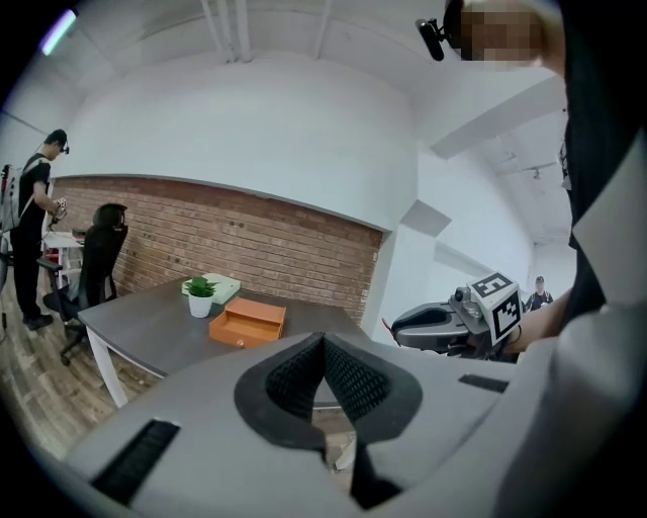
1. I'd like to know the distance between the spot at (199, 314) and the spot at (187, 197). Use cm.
Looks like 94.4 centimetres.
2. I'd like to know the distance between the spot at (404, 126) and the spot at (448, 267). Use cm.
Looks like 142.2 centimetres.
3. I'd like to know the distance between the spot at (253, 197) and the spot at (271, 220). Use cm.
Looks like 21.6 centimetres.
